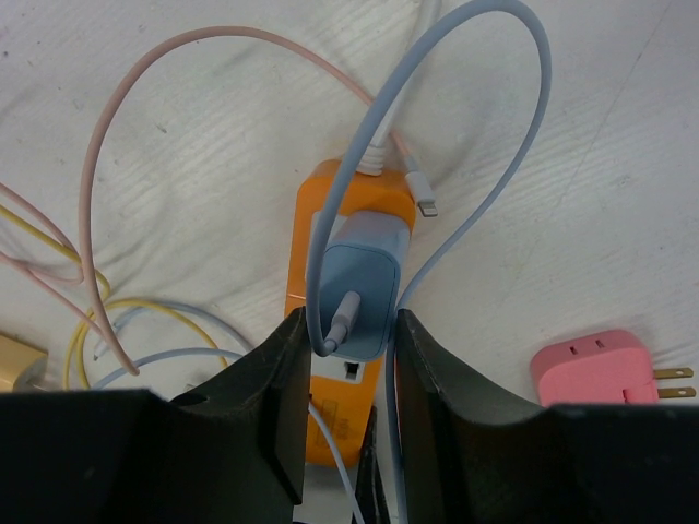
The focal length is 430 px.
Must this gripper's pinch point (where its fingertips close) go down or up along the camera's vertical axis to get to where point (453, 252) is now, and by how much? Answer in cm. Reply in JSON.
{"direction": "up", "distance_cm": 2.6}

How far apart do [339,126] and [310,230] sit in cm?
5.0

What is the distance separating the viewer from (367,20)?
0.560ft

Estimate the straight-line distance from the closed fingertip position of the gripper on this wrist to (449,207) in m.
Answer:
0.081

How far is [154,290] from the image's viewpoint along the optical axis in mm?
234

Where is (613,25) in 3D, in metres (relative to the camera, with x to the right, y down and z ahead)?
(0.098, -0.094, 0.163)

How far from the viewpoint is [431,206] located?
16.5cm

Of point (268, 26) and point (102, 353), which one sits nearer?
point (268, 26)

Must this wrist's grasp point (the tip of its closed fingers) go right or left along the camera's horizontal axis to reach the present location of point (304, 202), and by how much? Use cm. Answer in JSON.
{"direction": "left", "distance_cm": 2.0}

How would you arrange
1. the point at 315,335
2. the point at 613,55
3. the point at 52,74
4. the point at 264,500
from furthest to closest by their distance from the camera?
the point at 52,74 → the point at 613,55 → the point at 315,335 → the point at 264,500

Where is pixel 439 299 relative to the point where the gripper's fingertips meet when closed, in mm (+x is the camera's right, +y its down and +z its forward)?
(43, -2, 71)

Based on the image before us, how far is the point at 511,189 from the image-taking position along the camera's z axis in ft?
0.635

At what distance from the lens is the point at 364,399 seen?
21.1 centimetres

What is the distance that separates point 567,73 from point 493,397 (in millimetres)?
153

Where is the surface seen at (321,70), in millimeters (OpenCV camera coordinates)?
(-15, -84, 180)

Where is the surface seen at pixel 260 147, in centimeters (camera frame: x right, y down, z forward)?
(-4.5, -5.5, 19.6)

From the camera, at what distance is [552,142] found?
18.3 centimetres

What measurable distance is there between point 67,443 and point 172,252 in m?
0.206

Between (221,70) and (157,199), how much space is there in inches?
2.77

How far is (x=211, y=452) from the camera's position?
48mm

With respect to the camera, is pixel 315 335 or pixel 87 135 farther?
pixel 87 135

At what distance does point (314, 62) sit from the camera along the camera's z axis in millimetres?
179

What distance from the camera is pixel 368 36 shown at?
173mm

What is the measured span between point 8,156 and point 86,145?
0.142ft

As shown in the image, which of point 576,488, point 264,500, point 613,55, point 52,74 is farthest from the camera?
point 52,74

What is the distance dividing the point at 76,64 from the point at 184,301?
122 millimetres

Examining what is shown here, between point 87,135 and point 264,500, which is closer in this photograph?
point 264,500
